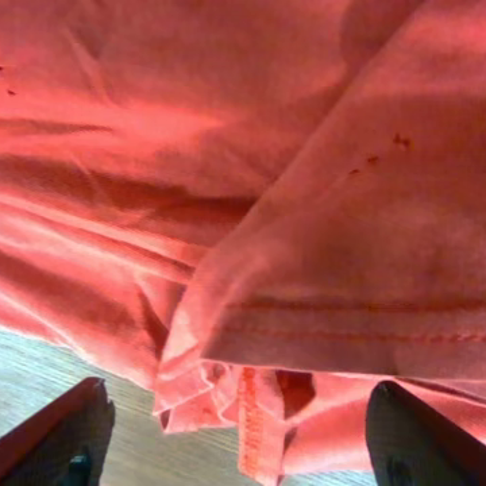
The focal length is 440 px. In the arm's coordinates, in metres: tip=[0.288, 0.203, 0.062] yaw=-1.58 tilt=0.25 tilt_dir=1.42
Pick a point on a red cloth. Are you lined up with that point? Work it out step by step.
Red cloth: at (288, 200)
Spot straight below the gripper: (245, 377)
Gap right in the image ~ 0.004 m
Gap up in the image ~ 0.036 m
Image right, in the arm's axes = (cos(yaw), sin(yaw)) = (cos(-1.58), sin(-1.58)) = (-0.009, -1.000)
Image up, in the arm's axes = (-sin(yaw), cos(yaw)) = (1.000, -0.009)
Move = gap right * image right + gap up * image up = 0.004 * (-0.009, -1.000) + 0.036 * (1.000, -0.009) = (0.036, -0.004) m
Goal = tip + move = (0.288, 0.203) + (0.036, -0.004) = (0.324, 0.199) m
Distance to move = sqrt(0.036**2 + (-0.004)**2) = 0.036 m
Lined up (within 0.02 m)? 0.036 >= 0.02, so no
